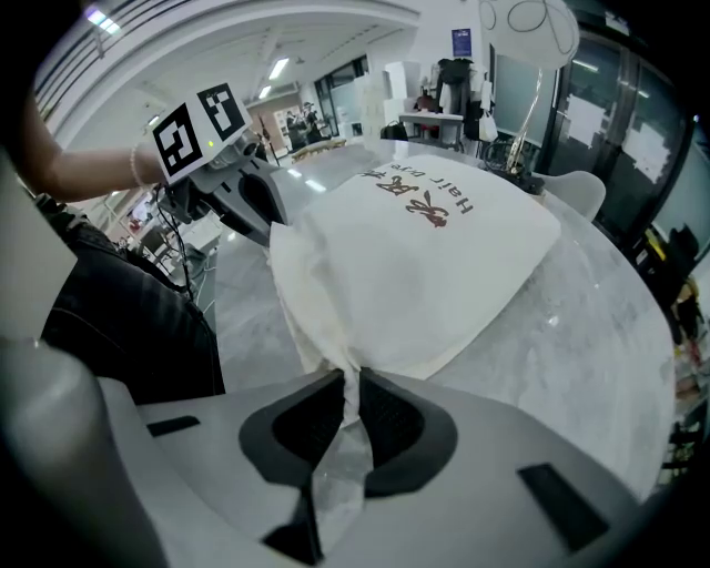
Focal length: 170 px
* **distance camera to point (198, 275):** 1496 mm
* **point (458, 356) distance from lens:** 112 mm
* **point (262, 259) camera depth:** 217 mm
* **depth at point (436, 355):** 119 mm
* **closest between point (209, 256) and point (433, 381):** Point (433, 381)
